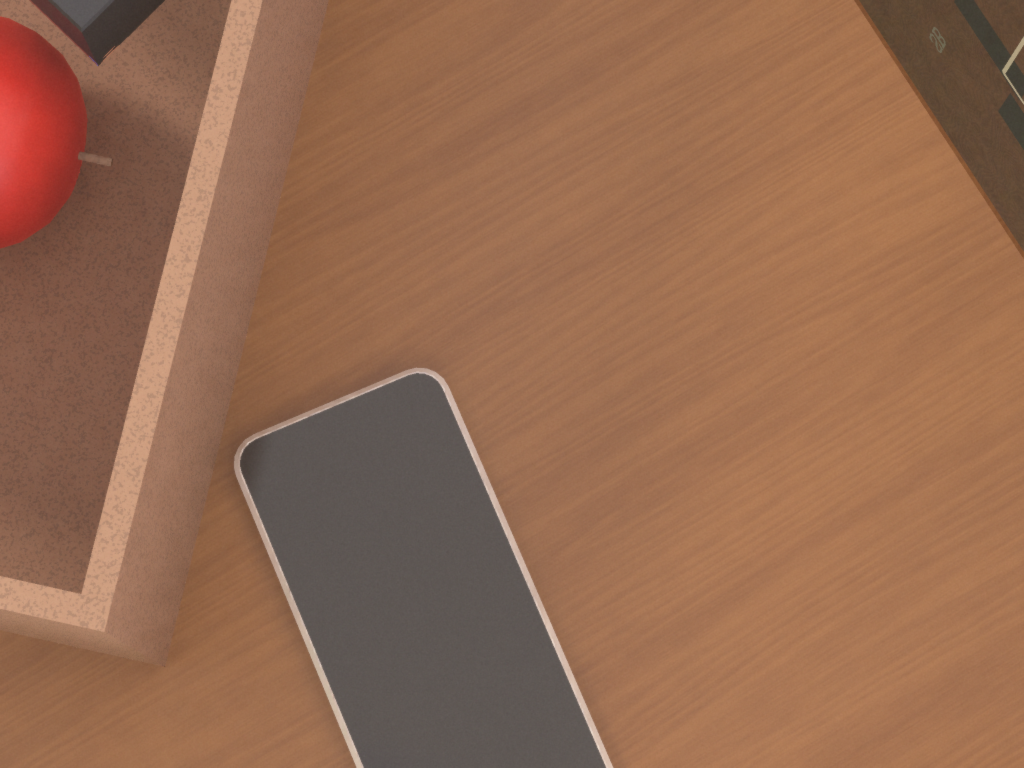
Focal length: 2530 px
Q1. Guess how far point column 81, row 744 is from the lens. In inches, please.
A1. about 30.2 inches

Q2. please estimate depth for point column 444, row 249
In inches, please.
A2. about 31.3 inches

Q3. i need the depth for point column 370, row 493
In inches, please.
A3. about 30.4 inches

